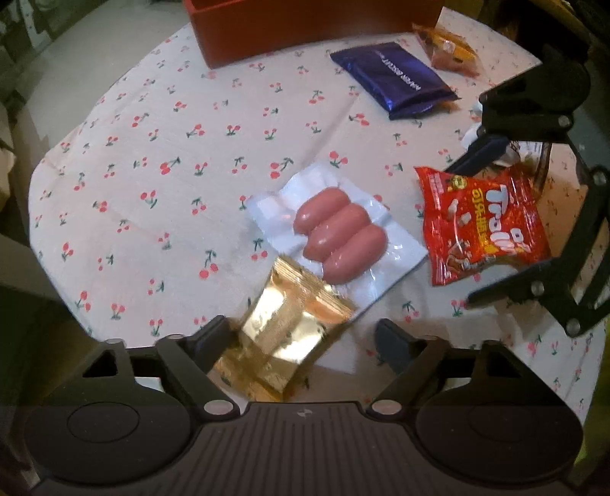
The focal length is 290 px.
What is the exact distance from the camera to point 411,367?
0.258 ft

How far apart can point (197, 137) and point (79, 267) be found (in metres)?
0.132

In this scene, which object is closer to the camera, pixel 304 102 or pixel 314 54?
pixel 304 102

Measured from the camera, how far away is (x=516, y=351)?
14.7cm

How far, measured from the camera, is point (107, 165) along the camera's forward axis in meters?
0.188

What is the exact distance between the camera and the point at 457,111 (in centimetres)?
20.7

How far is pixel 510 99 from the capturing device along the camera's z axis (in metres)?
0.118

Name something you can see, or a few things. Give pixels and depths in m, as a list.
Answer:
- red box (305,27): 0.211 m
- blue wafer biscuit pack (392,79): 0.200 m
- gold foil packet (282,327): 0.147 m
- orange snack packet (450,50): 0.201 m
- red bag (480,221): 0.153 m

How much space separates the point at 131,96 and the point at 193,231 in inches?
7.15

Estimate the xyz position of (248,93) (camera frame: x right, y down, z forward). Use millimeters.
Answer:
(-47, -138, 208)

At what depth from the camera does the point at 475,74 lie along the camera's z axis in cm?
22.3

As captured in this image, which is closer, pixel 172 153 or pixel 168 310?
pixel 168 310

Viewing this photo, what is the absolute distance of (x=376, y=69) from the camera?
0.673 ft

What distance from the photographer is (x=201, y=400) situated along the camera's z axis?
62 millimetres

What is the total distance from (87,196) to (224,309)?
153 millimetres

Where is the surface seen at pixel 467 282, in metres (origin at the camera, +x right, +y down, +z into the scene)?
(0.106, 0.016, 0.162)

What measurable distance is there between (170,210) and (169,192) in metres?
0.015

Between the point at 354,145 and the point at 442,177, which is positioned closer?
the point at 442,177
